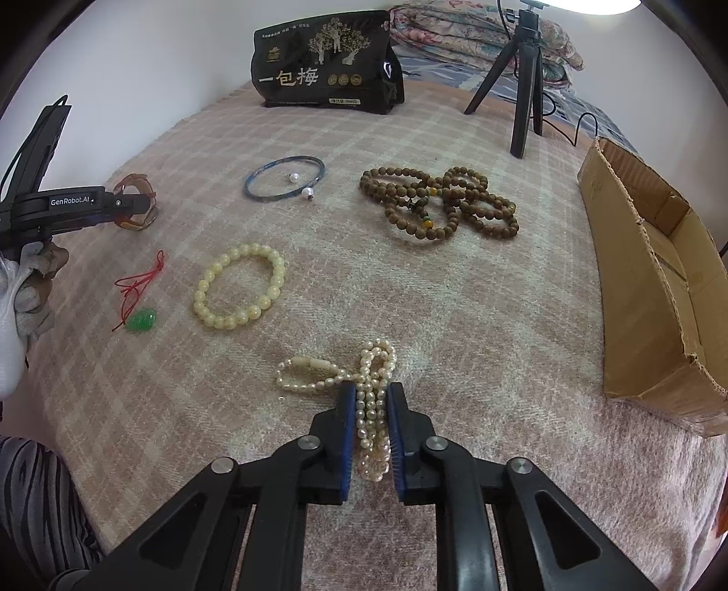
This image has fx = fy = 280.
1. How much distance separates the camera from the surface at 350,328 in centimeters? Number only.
14.0
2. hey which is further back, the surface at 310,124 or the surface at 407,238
surface at 310,124
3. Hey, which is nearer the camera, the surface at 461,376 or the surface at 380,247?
surface at 461,376
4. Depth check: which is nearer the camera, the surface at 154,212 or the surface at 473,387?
surface at 473,387
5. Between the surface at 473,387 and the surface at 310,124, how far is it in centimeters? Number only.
32.7
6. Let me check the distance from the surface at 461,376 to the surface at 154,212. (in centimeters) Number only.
30.4
